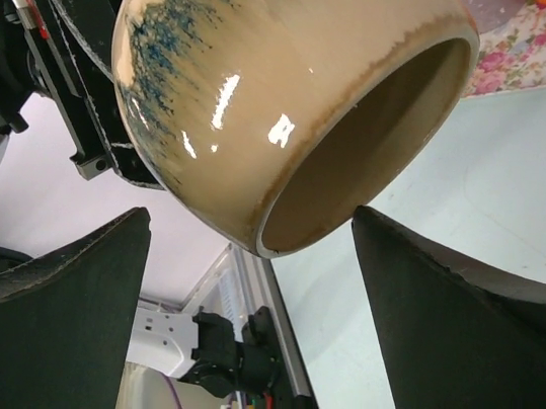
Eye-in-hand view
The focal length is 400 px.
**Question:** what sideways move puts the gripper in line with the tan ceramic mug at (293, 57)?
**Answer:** 0.9 centimeters to the right

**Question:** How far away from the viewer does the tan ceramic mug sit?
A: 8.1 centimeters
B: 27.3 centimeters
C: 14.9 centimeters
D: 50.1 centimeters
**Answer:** A

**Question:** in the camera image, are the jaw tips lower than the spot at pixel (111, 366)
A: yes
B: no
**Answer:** B

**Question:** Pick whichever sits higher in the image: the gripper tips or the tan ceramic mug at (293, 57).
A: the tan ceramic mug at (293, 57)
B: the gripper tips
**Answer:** A

